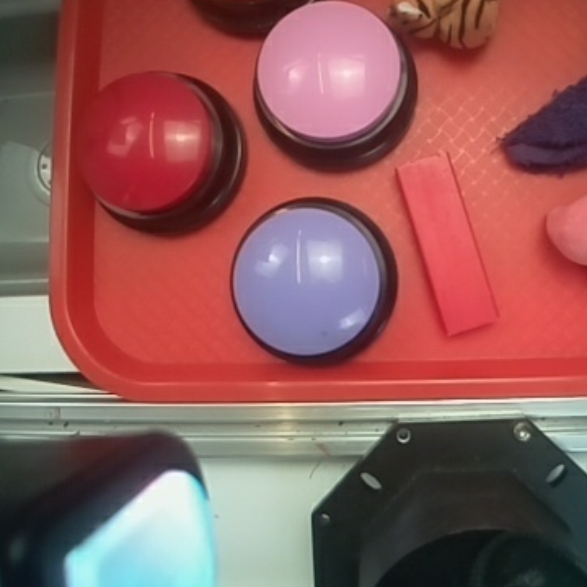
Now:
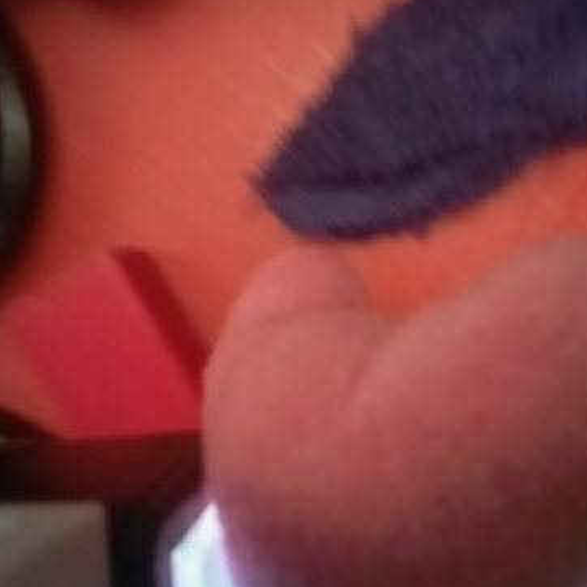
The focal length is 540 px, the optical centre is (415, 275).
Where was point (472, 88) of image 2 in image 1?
out of view
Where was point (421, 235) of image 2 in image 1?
[560, 175]
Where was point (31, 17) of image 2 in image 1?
[420, 57]
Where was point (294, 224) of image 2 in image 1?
[517, 158]
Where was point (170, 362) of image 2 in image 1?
[460, 199]
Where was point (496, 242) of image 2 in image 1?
out of view
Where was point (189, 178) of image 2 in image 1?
[472, 135]
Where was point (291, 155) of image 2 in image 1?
[523, 132]
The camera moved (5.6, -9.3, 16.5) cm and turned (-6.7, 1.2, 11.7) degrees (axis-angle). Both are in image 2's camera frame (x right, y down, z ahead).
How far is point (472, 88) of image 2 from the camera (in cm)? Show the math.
Match in image 1: out of view, so can't triangulate
Depth ~ 10.0 cm
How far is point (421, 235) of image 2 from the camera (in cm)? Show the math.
Match in image 1: (560, 175)
Lens distortion: small
With the camera's turn undone = (560, 175) rotated by (6.7, -1.2, -11.7) degrees = (522, 82)
Disparity in y = 82 - 235 = -153 px
Pixels from centre = 82 - 275 = -193 px
Depth = (focal length * move down - pixels from centre * move ahead) / disparity = (540 * (-9.3) - (-193) * 16.5) / (-153) = (-5022 - (-3184.5)) / (-153) = -1837.5 / (-153) = 12.0 cm
